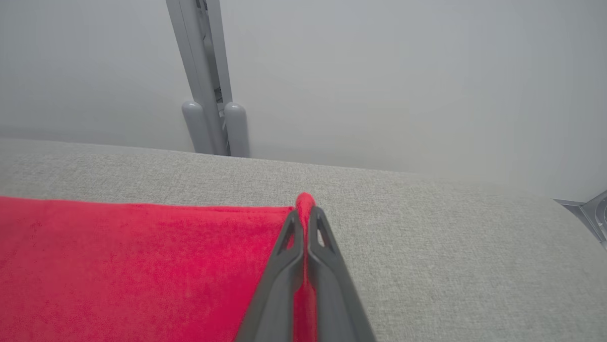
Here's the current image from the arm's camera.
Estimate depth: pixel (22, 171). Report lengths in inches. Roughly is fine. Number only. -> 7
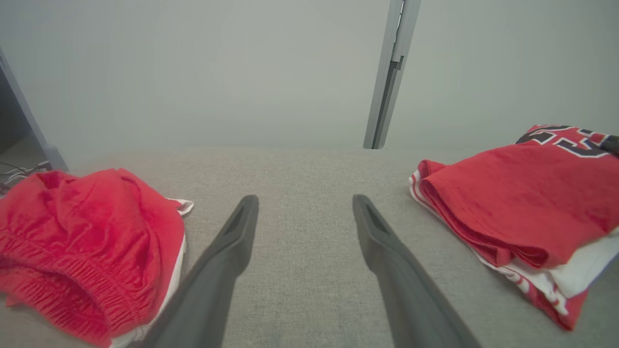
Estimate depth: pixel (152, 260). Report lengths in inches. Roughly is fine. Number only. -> 6
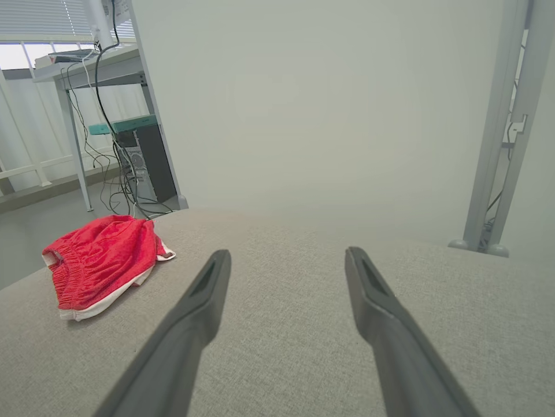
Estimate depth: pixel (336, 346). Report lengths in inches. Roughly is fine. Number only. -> 9
